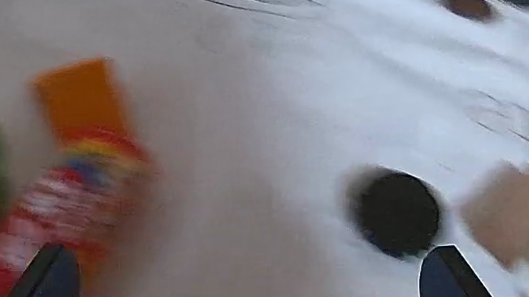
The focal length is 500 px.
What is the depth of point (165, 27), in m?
0.265
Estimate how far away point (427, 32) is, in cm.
31.1
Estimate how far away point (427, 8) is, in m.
0.330
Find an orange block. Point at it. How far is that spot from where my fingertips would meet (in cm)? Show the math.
Where the fingertips would meet: at (246, 242), depth ≈ 13.1 cm
Orange block: at (76, 98), depth ≈ 18.9 cm
Forward = object depth − fingertip depth = 18.9 − 13.1 = 5.8 cm
Right of the fingertips ≈ -6.7 cm
Down from the fingertips ≈ -4.0 cm
Distance = √(forward² + right² + down²) = √(5.8² + (-6.7)² + (-4.0)²) = 9.7 cm
